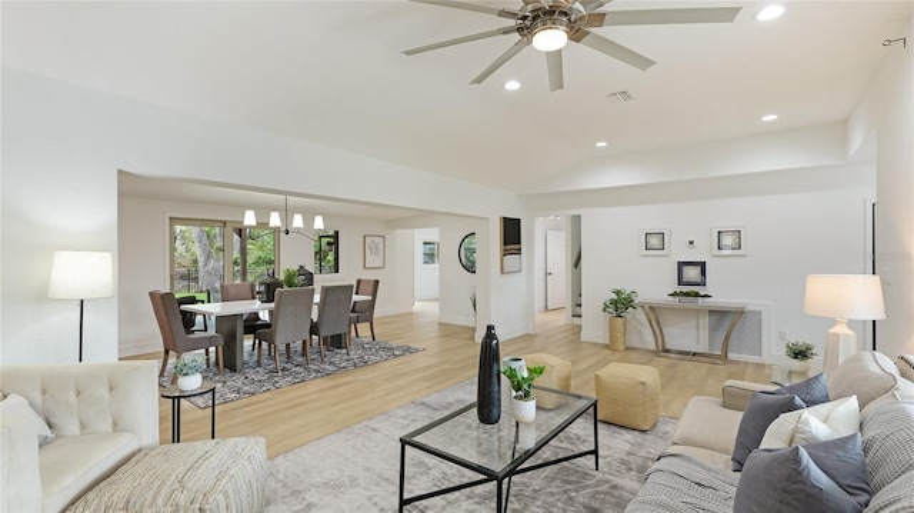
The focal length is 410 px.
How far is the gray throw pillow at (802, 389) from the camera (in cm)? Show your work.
Endpoints: (772, 392), (824, 374)
True size ≈ 24.5 cm
Apparent size = √((824 − 772)² + (392 − 374)²) = 55 px
Depth = focal length × true size / apparent size = 410 × 24.5 / 55 = 182.6 cm
